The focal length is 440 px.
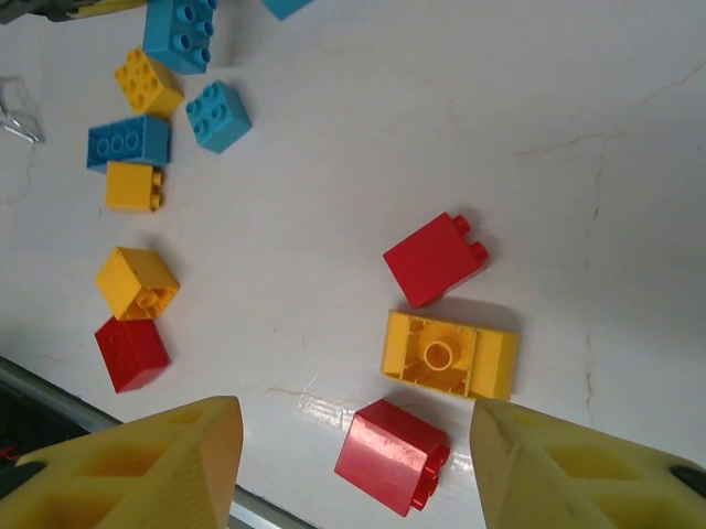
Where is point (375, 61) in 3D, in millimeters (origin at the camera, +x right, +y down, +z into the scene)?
(14, -116, 245)

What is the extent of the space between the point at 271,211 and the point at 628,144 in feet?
0.623

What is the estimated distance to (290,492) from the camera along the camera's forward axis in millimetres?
250

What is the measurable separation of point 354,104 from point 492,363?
0.526ft

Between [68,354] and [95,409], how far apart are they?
0.173 feet

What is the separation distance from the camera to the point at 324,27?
10.34 inches

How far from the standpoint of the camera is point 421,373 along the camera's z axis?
7.93 inches

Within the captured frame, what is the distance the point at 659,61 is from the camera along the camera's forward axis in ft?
0.603

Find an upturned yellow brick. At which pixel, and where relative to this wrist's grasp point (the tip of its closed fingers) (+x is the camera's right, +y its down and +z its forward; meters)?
[449, 353], offset (0.043, 0.006, 0.099)

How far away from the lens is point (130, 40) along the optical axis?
1.135 feet

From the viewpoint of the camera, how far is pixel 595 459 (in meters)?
0.071

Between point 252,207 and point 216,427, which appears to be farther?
point 252,207

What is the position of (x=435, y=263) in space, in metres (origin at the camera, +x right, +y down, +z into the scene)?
(0.040, 0.000, 0.206)

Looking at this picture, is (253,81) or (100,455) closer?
(100,455)

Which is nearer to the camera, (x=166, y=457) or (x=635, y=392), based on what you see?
(x=166, y=457)

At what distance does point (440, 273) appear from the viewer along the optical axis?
20.4 centimetres

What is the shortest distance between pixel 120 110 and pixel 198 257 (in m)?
0.152

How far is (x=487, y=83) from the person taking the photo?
216mm
